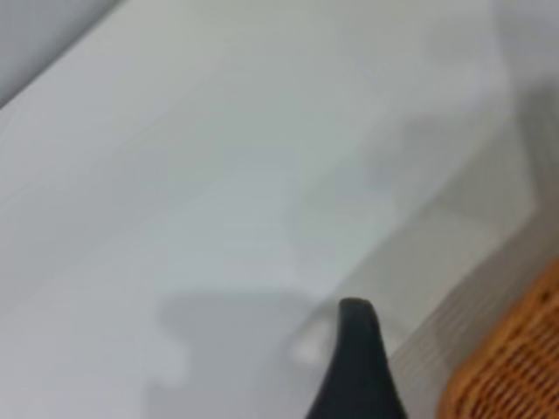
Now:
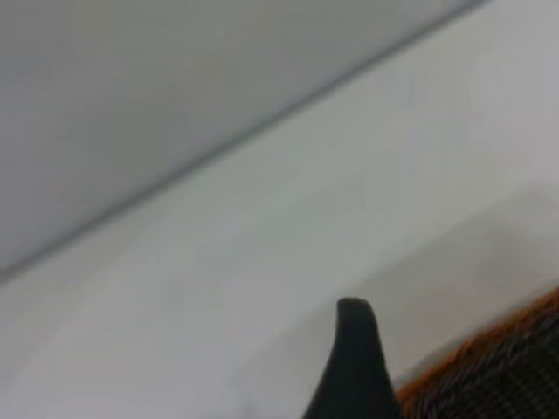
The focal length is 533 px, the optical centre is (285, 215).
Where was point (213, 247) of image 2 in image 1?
[47, 221]
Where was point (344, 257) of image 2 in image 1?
[257, 195]
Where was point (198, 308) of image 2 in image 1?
[45, 322]
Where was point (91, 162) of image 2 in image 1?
out of view
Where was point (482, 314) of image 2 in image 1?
[469, 240]
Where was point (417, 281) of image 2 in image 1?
[369, 210]
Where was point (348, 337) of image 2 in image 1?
on the gripper
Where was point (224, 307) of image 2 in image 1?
[85, 312]
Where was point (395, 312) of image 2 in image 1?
[346, 264]
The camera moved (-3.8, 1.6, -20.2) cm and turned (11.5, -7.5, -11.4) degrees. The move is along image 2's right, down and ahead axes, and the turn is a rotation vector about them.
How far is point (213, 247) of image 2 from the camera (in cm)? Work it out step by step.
Match in image 1: (47, 221)
Lens distortion: small
Corrected for the turn = (47, 221) rotated by (-11.5, 7.5, 11.4) degrees = (117, 287)
Shift in x = 117 - 213 = -96 px
Pixels from centre = 117 - 285 = -168 px
Depth = (focal length · move right - pixels from centre · move ahead) / shift = (533 · (-3.8) - (-168) · (-20.2)) / (-96) = (-2025.4 - 3393.6) / (-96) = -5419 / (-96) = 56.4 cm
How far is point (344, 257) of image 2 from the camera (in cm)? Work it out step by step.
Match in image 1: (257, 195)
Lens distortion: small
Corrected for the turn = (257, 195) rotated by (-11.5, 7.5, 11.4) degrees = (321, 304)
Shift in y = 304 - 257 = 47 px
Pixels from centre = 304 - 215 = 89 px
Depth = (focal length · move down - pixels from centre · move ahead) / shift = (533 · 1.6 - 89 · (-20.2)) / 47 = (852.8 - (-1797.8)) / 47 = 2650.6 / 47 = 56.4 cm
